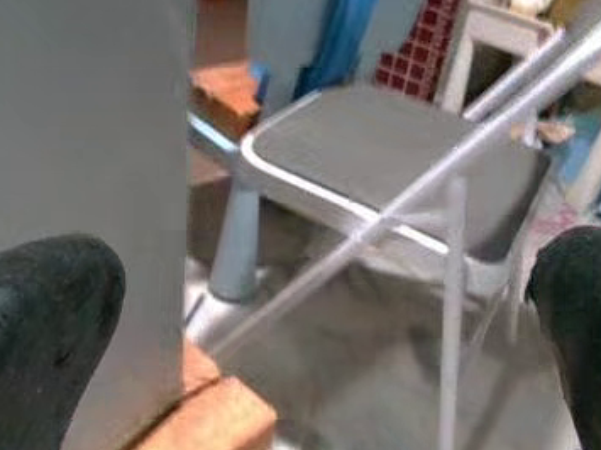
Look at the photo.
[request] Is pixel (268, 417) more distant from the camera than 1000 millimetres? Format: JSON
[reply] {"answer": false}
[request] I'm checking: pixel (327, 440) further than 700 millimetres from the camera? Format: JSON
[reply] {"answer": true}
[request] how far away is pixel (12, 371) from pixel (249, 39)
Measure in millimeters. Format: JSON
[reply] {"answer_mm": 967}
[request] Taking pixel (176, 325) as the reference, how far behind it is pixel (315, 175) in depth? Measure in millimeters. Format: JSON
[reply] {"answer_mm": 135}
